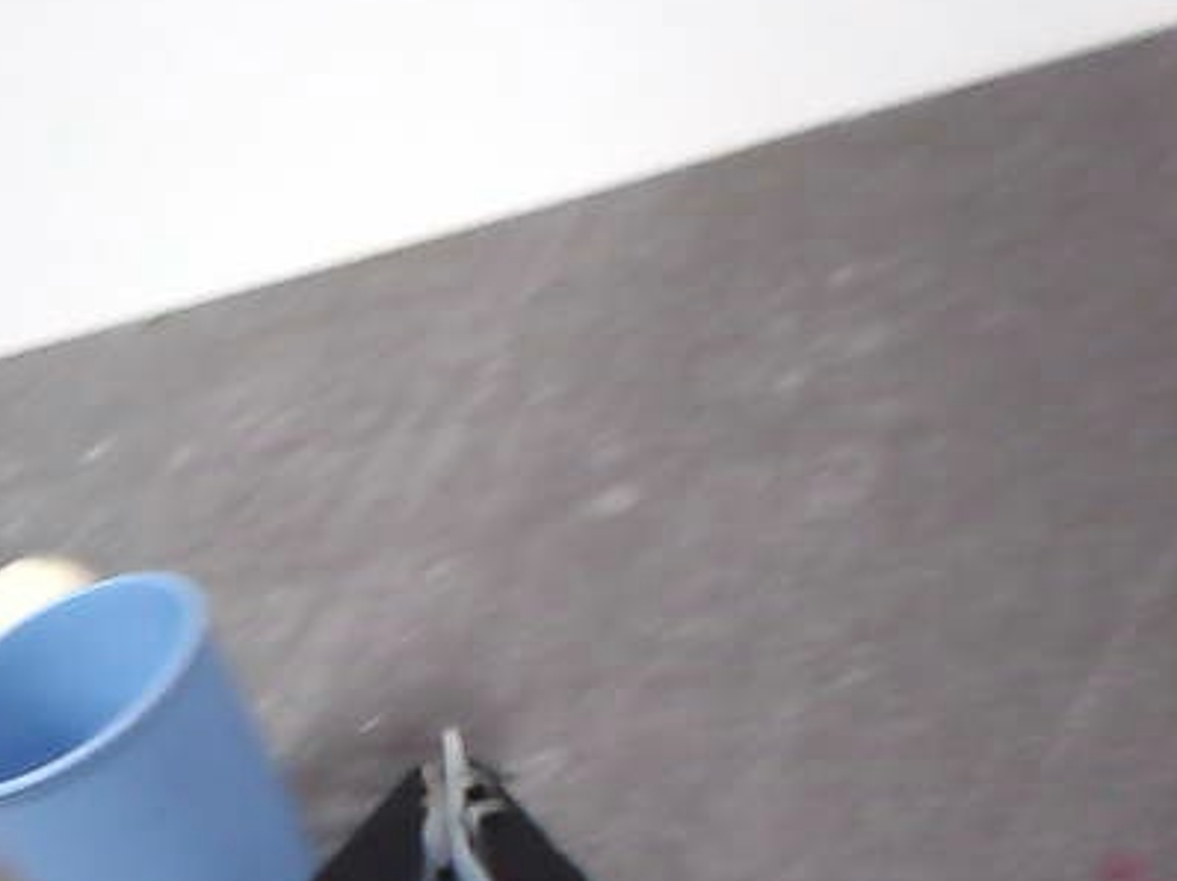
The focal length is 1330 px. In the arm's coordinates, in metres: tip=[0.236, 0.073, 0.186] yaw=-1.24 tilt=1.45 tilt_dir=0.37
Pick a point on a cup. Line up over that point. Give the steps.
Cup: at (107, 761)
Going straight down, the gripper lands: below the picture
Offset right in the picture ≈ -0.109 m
Offset up in the picture ≈ 0.142 m
Picture right, in the arm's axes = (cos(yaw), sin(yaw)) = (cos(-1.24), sin(-1.24)) = (0.325, -0.946)
Picture up, in the arm's axes = (-sin(yaw), cos(yaw)) = (0.946, 0.325)
Move = offset right × picture right + offset up × picture up = -0.109 × (0.325, -0.946) + 0.142 × (0.946, 0.325) = (0.099, 0.149) m
Goal = tip + move = (0.236, 0.073) + (0.099, 0.149) = (0.335, 0.222) m
Distance to move = √(0.099² + 0.149²) = 0.179 m
Already lined up (within 0.02 m)? 0.179 ≥ 0.02, so no
